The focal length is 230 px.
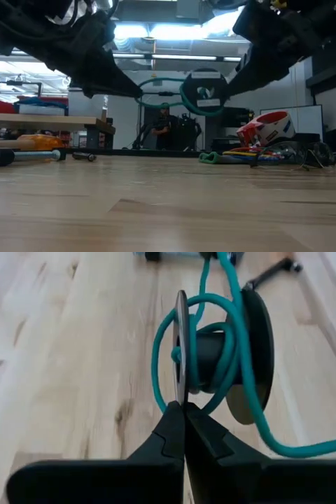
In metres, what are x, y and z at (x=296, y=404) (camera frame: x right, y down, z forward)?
(0.133, 0.028, 0.238)

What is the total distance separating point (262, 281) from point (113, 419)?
0.914 ft

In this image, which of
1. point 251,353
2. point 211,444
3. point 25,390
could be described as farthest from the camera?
point 25,390

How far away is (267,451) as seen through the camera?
0.21 meters

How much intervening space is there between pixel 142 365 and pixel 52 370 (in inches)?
4.02

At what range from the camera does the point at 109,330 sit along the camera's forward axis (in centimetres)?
28.2

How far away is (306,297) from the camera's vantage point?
32.1 cm

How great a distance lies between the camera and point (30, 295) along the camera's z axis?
0.31m

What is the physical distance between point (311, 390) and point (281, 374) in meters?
0.03

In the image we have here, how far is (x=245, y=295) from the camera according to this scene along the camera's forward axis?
11.0cm

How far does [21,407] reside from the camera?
226 millimetres

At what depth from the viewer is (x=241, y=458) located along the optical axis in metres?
0.06

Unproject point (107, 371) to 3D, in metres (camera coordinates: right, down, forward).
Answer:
(-0.067, -0.008, 0.252)

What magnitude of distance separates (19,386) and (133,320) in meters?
0.15

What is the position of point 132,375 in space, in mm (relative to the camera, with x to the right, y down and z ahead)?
(-39, -3, 250)

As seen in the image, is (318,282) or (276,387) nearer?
(276,387)

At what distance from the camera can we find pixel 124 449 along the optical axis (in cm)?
20.9

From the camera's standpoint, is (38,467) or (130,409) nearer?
(38,467)

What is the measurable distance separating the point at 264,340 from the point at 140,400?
0.521ft

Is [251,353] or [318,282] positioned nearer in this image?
[251,353]

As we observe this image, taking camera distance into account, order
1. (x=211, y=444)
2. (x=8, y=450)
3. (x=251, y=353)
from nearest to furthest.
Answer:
(x=211, y=444), (x=251, y=353), (x=8, y=450)

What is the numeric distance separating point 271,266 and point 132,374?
0.26 m

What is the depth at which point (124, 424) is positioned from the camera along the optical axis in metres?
0.22
